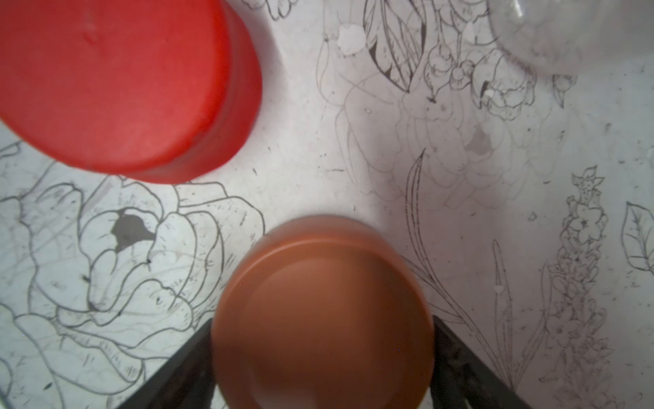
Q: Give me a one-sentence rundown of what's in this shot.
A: A close view from above shows a smooth round brown object and a round red one on a white surface with line-drawn flowers, with part of something clear at the top right.
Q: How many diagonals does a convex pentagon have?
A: A convex pentagon has five diagonals.
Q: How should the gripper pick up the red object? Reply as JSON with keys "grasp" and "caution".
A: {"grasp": "come down from above and close gently on its round sides", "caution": "avoid bumping the brown object next to it"}
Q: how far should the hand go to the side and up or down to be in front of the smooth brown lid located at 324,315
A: 0.1 cm to the right; 1.5 cm up
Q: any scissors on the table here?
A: No, none in view.
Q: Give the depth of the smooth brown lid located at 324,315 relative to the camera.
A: approximately 8.4 cm
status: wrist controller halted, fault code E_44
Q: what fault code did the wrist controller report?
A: E_44
